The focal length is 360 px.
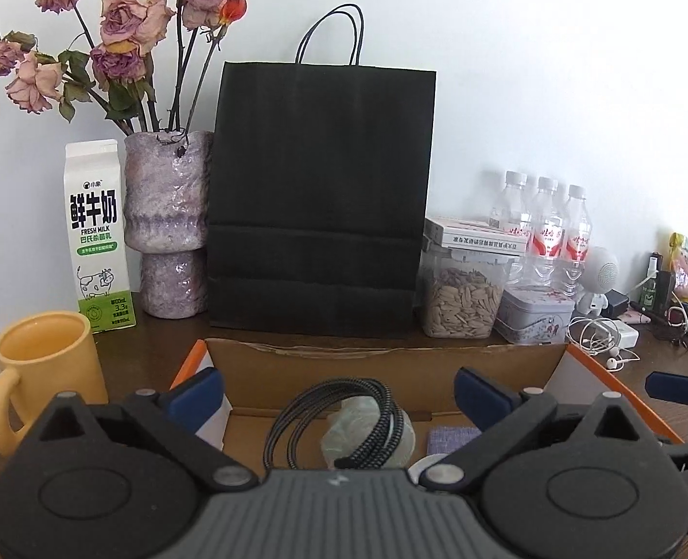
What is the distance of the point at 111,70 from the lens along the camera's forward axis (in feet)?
0.880

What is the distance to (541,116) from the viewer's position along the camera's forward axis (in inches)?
18.76

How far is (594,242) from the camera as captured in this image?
0.545 meters

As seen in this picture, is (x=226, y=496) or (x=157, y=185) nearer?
(x=226, y=496)

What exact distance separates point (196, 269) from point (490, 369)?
36.1 cm

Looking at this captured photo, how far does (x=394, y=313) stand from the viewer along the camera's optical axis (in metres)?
0.435

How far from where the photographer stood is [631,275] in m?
0.570

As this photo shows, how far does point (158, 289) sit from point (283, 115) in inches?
10.42

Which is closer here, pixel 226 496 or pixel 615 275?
pixel 226 496

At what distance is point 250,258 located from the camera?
16.41 inches

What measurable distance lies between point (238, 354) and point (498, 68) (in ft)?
1.743

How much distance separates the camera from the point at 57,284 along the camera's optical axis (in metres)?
0.515

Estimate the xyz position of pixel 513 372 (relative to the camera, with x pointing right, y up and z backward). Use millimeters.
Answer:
(152, -83, -291)

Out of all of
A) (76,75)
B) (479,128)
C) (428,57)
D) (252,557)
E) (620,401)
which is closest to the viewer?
(252,557)

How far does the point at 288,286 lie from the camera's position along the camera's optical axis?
426 mm

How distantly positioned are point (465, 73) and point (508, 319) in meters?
0.363

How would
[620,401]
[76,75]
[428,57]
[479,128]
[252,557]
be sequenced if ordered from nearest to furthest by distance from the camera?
[252,557]
[620,401]
[76,75]
[428,57]
[479,128]

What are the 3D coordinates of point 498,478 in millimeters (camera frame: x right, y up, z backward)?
(28, -36, -55)

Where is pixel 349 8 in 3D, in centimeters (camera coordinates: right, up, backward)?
(0.9, 39.0, -41.7)

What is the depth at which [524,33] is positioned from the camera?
0.431 metres

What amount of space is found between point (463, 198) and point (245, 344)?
39.8 centimetres

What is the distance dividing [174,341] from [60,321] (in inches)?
6.00

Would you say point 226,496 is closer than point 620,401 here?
Yes
